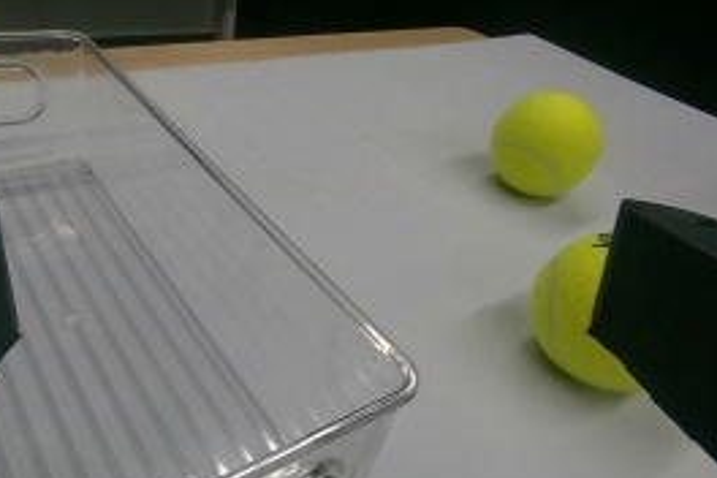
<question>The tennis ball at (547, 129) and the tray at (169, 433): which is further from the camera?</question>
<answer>The tennis ball.</answer>
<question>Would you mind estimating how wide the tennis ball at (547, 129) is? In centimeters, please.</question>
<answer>6.4 centimeters.</answer>
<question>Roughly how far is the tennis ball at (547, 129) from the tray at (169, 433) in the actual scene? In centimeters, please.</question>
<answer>28.2 centimeters.</answer>
